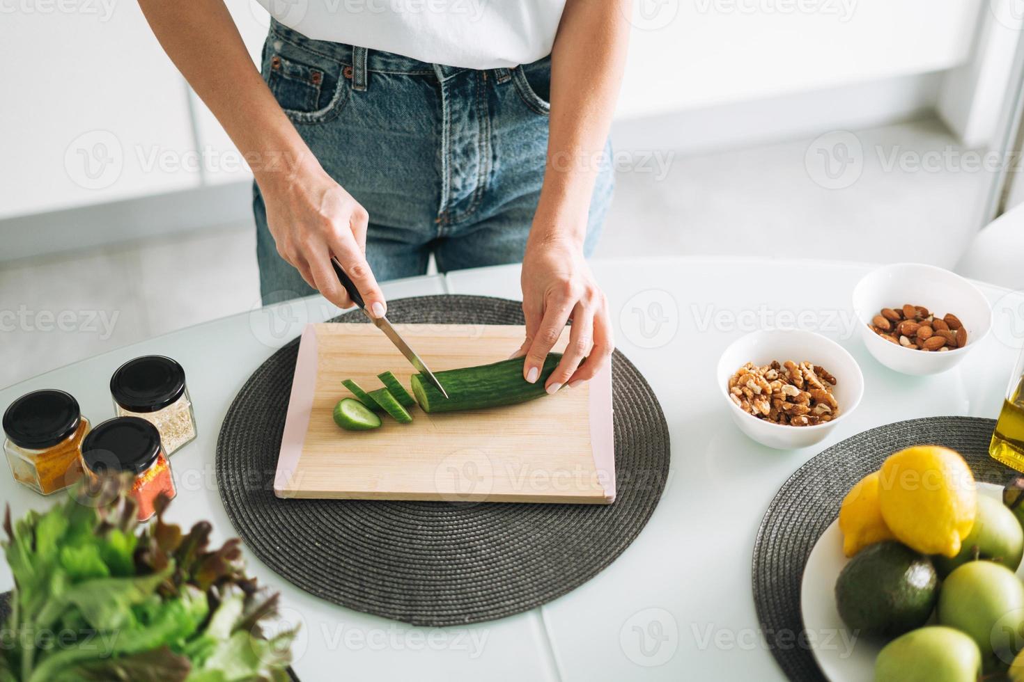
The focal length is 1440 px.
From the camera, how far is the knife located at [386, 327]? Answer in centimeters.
125.4 cm
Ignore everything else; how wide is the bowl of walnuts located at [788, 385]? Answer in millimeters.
128 mm
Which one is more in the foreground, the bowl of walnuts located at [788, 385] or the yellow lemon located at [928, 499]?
the yellow lemon
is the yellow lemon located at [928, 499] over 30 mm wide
yep
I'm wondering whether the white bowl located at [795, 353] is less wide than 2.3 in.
nope
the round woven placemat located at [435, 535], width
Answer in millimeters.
349 mm
